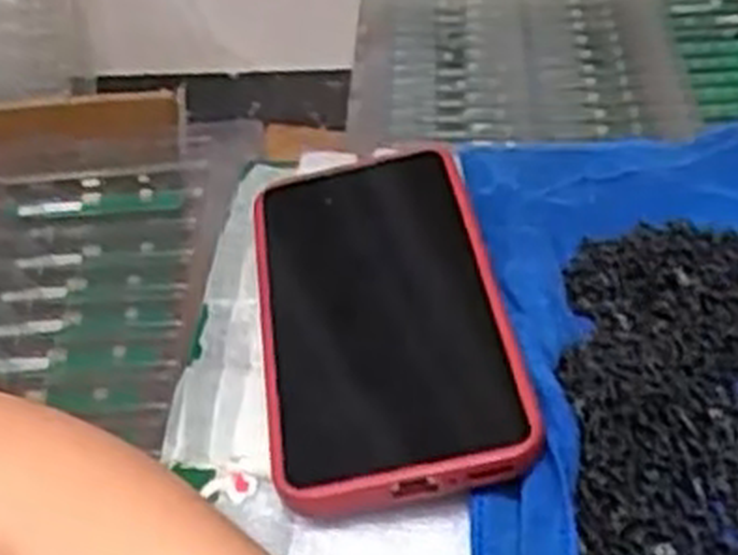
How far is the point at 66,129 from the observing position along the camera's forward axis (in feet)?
3.199

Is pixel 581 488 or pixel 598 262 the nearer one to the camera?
pixel 581 488

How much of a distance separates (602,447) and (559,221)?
116 millimetres

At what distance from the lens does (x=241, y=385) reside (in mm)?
395

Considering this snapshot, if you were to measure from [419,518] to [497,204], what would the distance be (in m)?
0.142

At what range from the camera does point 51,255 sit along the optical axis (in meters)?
0.847

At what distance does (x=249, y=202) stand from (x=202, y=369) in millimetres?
84

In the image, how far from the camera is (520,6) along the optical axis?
5.259 ft

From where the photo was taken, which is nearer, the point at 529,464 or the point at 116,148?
the point at 529,464

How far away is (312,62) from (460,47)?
273mm

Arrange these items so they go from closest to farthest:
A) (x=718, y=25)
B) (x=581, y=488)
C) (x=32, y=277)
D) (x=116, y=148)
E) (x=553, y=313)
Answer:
(x=581, y=488) → (x=553, y=313) → (x=32, y=277) → (x=116, y=148) → (x=718, y=25)

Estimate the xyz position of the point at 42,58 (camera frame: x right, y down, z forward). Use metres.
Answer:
(-0.478, -0.320, 1.650)

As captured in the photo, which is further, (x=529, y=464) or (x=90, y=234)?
(x=90, y=234)

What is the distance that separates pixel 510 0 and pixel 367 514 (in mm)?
1369

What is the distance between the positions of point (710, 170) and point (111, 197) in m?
0.530

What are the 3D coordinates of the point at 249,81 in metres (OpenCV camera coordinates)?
(-0.193, -0.317, 1.849)

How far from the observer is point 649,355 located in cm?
36.6

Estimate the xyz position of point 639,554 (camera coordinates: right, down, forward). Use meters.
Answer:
(0.070, 0.072, 0.317)

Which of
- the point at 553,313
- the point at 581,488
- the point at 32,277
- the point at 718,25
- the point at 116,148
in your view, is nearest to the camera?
the point at 581,488

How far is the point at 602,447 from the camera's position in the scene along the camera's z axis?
0.339 metres

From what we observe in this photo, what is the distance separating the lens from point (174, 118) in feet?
3.165

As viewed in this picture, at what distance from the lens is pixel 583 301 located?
1.287 feet

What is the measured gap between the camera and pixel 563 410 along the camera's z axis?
1.137 ft
